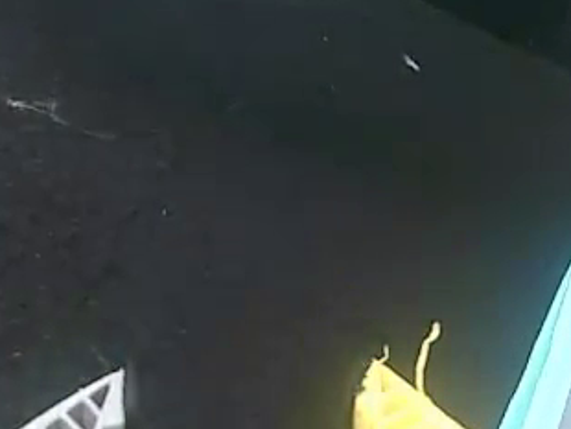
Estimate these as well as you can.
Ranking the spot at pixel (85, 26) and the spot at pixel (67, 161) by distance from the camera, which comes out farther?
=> the spot at pixel (85, 26)
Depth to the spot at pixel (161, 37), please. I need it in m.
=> around 0.366 m
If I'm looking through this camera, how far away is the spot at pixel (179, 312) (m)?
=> around 0.269 m
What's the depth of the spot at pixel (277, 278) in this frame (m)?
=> around 0.293 m
